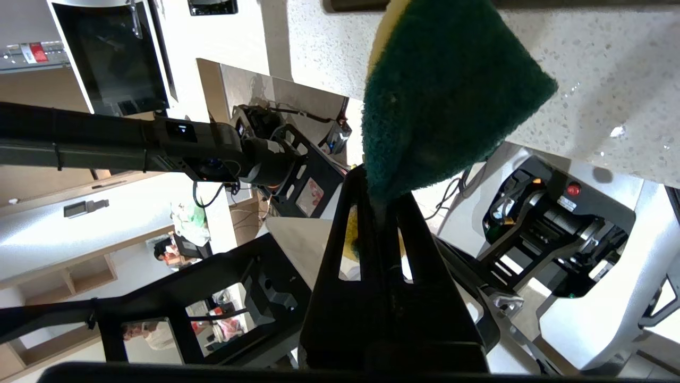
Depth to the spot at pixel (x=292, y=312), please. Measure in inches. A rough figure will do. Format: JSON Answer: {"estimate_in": 10}
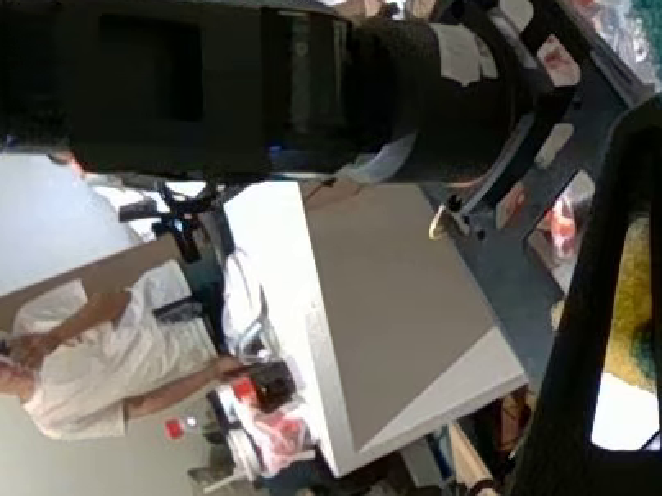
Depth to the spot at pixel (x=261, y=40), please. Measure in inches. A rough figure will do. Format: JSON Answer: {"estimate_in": 18}
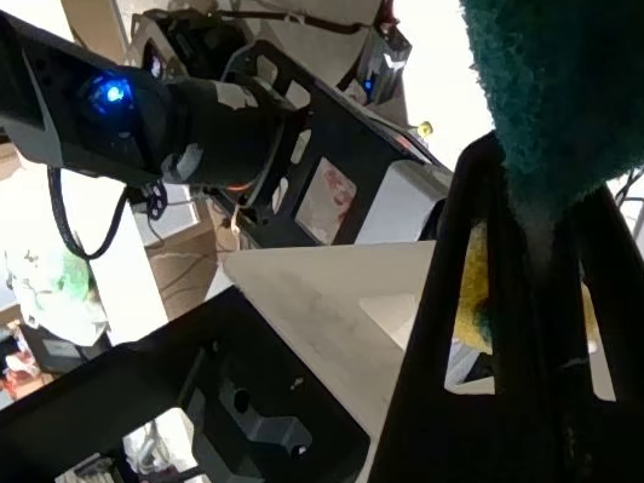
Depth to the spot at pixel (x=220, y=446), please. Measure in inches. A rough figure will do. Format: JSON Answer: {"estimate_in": 12}
